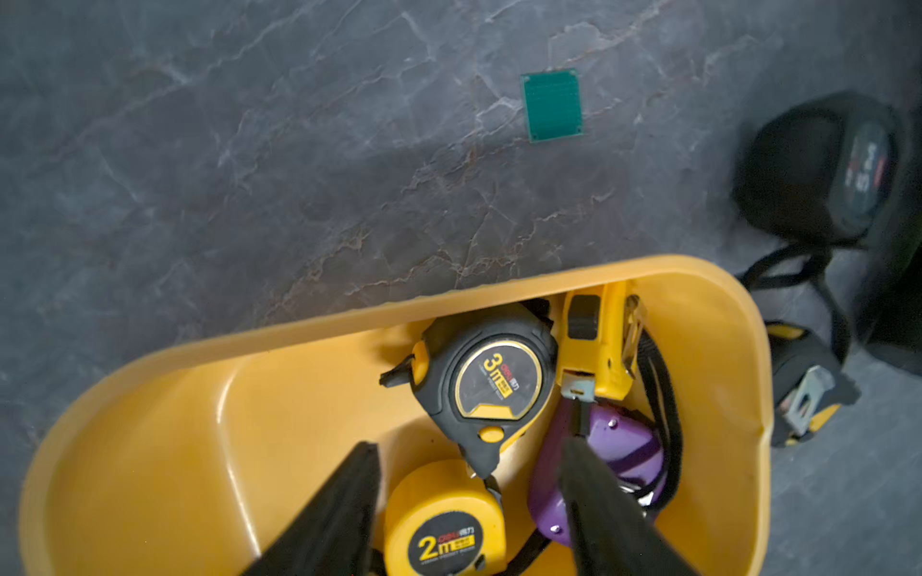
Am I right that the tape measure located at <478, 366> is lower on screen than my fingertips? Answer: no
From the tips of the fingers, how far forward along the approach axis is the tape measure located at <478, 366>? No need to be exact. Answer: 0.04 meters
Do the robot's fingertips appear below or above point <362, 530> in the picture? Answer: above
